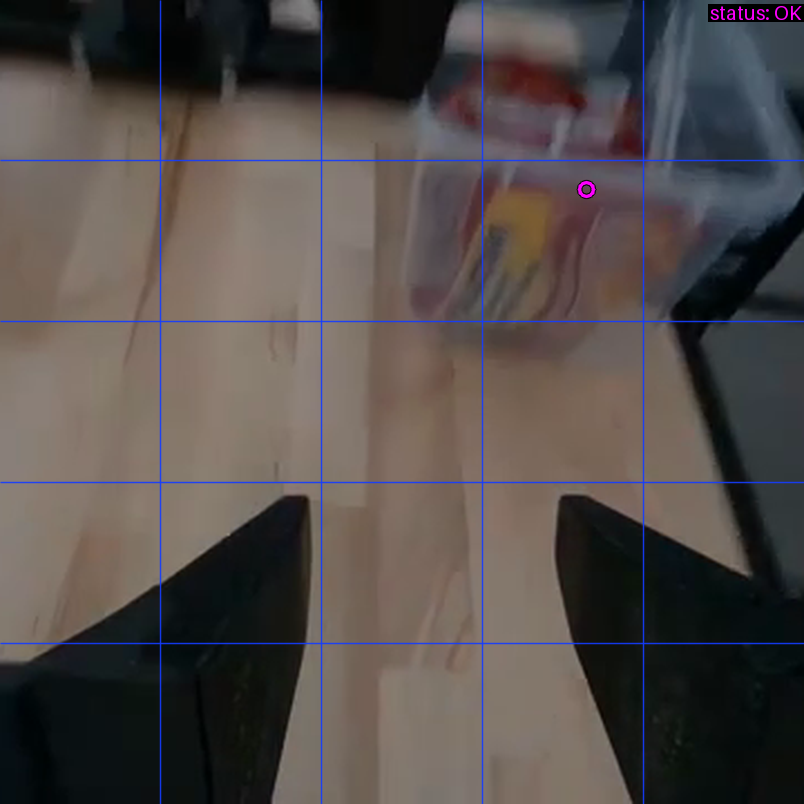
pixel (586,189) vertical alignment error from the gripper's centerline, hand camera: 0.038 meters up.
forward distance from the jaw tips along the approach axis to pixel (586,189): 0.244 meters.
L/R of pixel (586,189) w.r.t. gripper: Right.
